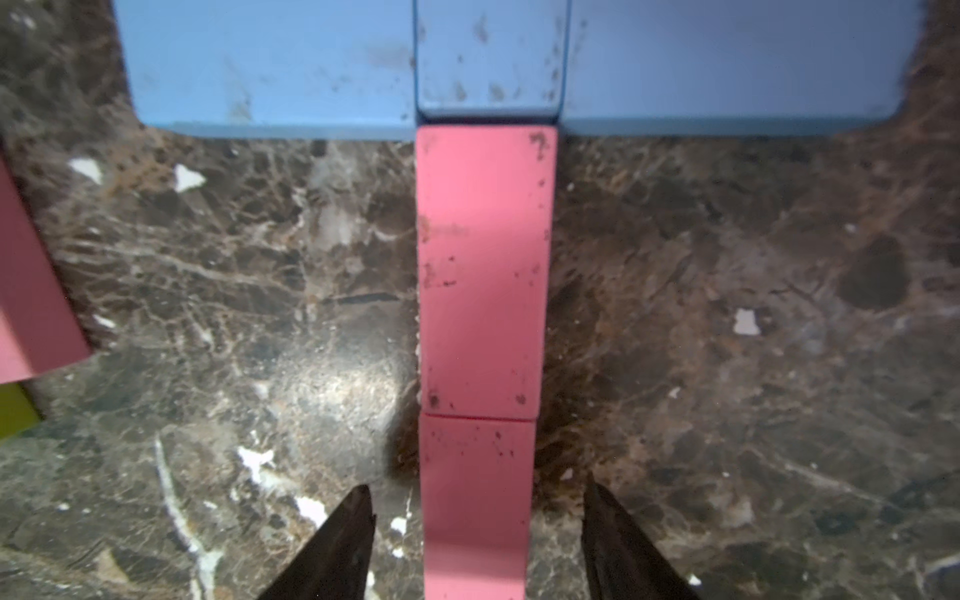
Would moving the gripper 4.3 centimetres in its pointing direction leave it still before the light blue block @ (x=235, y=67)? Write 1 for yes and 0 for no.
0
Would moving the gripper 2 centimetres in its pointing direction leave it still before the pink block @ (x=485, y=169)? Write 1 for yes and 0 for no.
0
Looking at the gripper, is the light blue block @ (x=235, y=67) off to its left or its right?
left
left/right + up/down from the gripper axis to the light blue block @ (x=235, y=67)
4.9 centimetres left / 9.8 centimetres up
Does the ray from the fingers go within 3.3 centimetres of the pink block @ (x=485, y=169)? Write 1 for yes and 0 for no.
0
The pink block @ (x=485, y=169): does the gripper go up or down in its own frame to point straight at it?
up
